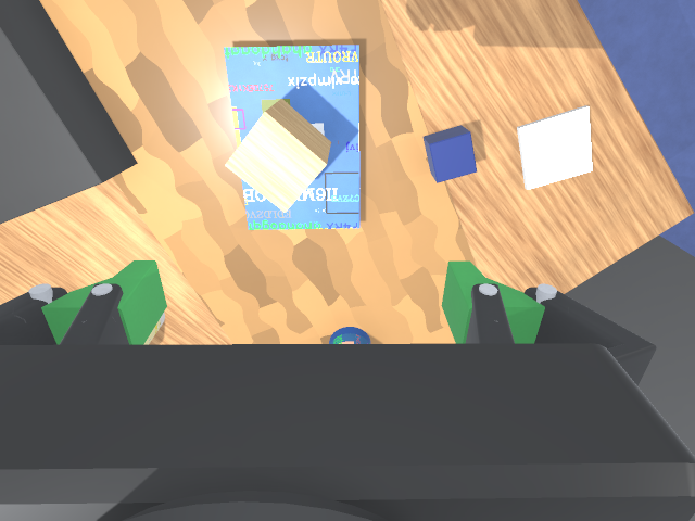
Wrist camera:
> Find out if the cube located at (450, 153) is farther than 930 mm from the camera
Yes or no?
No
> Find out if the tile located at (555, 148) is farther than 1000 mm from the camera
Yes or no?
No
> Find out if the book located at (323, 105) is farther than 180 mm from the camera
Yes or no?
Yes
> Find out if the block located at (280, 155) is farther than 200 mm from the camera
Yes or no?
Yes
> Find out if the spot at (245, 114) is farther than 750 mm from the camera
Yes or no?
No
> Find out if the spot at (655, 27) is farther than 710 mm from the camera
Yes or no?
Yes
